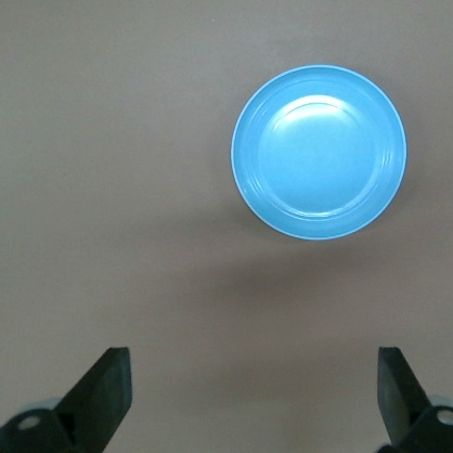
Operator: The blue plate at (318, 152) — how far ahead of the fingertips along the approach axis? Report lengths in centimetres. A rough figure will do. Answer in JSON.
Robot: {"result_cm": 34}
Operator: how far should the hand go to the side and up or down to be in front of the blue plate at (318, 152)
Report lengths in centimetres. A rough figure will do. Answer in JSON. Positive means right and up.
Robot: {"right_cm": 5, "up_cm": 9}
